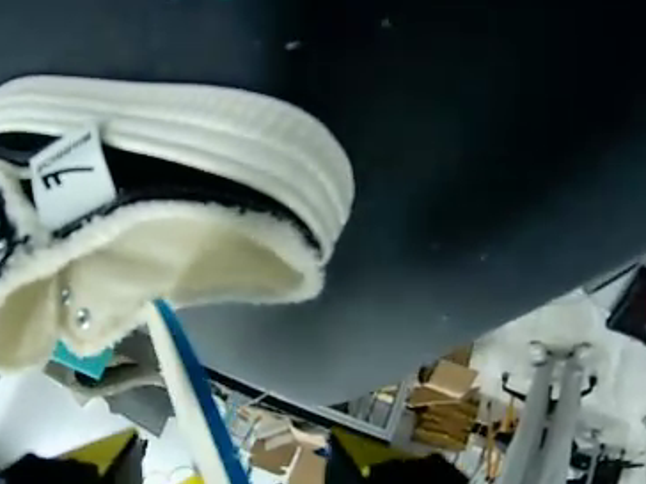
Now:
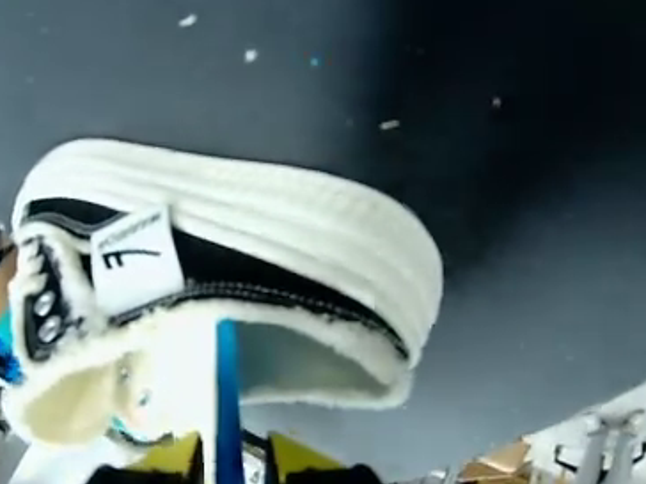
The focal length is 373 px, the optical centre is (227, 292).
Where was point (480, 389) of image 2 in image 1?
[405, 293]
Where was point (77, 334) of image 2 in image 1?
[24, 250]
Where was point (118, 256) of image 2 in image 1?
[55, 176]
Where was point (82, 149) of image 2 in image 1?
[17, 87]
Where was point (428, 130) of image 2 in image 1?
[328, 47]
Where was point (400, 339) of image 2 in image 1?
[309, 230]
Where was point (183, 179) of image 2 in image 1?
[111, 103]
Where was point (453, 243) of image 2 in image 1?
[363, 153]
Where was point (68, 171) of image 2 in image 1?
[5, 107]
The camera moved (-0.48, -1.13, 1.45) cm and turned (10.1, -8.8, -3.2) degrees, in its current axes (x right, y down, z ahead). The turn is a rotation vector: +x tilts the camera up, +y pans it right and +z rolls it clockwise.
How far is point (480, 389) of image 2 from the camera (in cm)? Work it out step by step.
Same point in image 1: (405, 293)
Lens distortion: too large to triangulate
Depth by eye ~ 15.8 cm
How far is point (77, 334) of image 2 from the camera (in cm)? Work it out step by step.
Same point in image 1: (24, 250)
Lens distortion: too large to triangulate
Depth by eye ~ 12.1 cm
